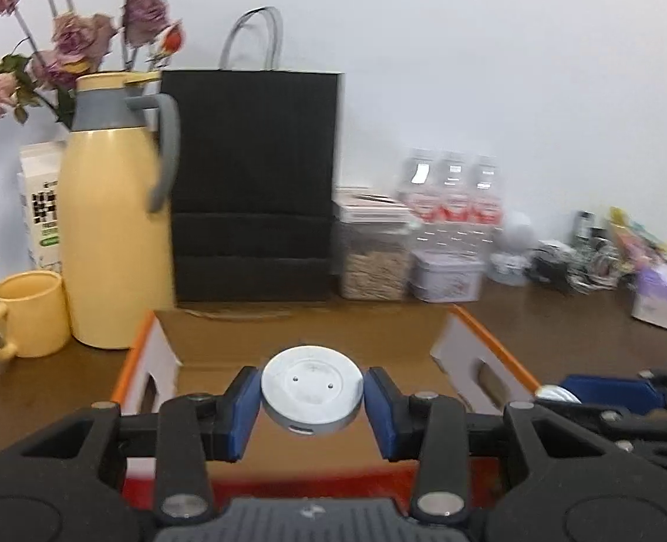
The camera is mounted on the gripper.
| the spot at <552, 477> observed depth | 0.063 m |
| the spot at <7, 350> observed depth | 0.395 m |
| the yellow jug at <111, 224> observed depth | 0.423 m |
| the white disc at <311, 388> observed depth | 0.131 m |
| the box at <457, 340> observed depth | 0.461 m |
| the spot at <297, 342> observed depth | 0.459 m |
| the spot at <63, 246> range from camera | 0.431 m |
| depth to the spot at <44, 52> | 0.460 m |
